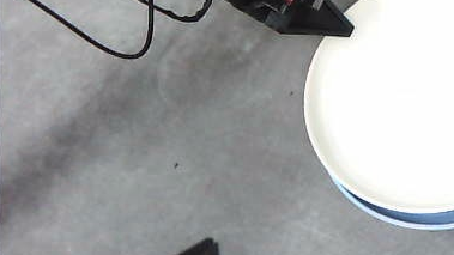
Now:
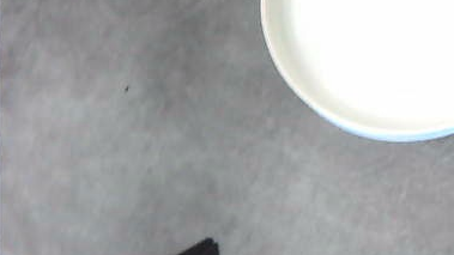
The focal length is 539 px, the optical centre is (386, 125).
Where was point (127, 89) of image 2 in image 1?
[176, 165]
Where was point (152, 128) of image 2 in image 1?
[195, 202]
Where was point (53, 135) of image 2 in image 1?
[102, 200]
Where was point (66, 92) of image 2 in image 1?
[120, 163]
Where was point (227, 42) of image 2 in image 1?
[271, 132]
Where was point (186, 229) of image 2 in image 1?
out of view
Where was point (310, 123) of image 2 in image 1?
[338, 209]
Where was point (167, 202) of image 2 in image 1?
out of view
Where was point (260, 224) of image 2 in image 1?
out of view
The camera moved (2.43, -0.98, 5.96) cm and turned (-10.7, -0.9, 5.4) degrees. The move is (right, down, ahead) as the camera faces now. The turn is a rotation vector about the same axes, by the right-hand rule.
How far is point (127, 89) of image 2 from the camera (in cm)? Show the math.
Same point in image 1: (176, 165)
Lens distortion: small
Without the rotation = (176, 165) rotated by (10.7, 0.9, -5.4) degrees = (186, 83)
Parallax in x = 186 - 127 = 59 px
Pixels from centre = 186 - 386 = -200 px
Depth = (focal length · move right - pixels from centre · move ahead) / parallax = (539 · 2.43 - (-200) · 5.96) / 59 = (1309.77 - (-1192)) / 59 = 2501.77 / 59 = 42.4 cm
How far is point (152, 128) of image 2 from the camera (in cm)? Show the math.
Same point in image 1: (195, 202)
Lens distortion: small
Without the rotation = (195, 202) rotated by (10.7, 0.9, -5.4) degrees = (210, 118)
Parallax in x = 210 - 152 = 58 px
Pixels from centre = 210 - 386 = -176 px
Depth = (focal length · move right - pixels from centre · move ahead) / parallax = (539 · 2.43 - (-176) · 5.96) / 58 = (1309.77 - (-1048.96)) / 58 = 2358.73 / 58 = 40.7 cm
